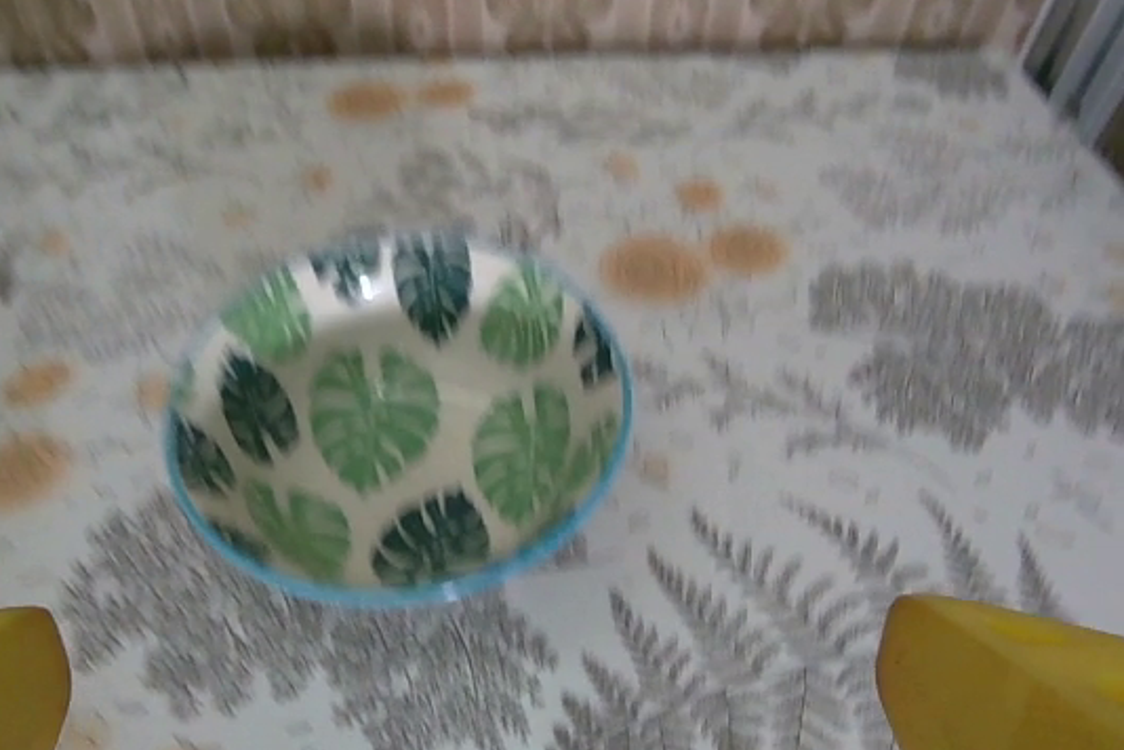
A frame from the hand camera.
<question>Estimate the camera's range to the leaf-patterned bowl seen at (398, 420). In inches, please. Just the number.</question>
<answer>10.5</answer>
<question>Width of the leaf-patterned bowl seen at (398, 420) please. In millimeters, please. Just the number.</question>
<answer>119</answer>
